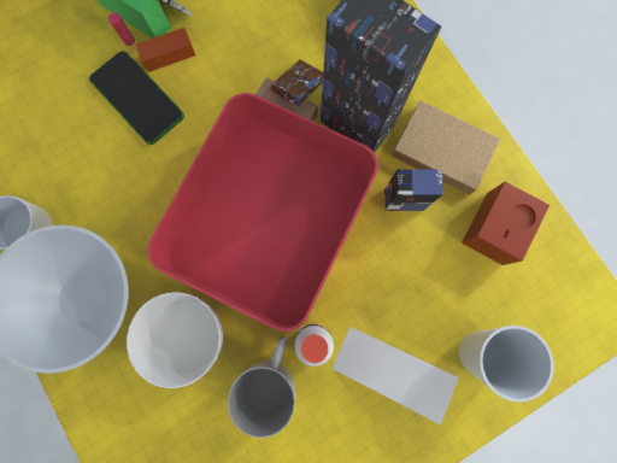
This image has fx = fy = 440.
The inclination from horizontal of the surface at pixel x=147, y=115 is 0 degrees.
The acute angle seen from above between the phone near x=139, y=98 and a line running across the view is 47 degrees.
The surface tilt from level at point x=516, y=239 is 0 degrees.
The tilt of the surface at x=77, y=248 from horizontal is 51 degrees.
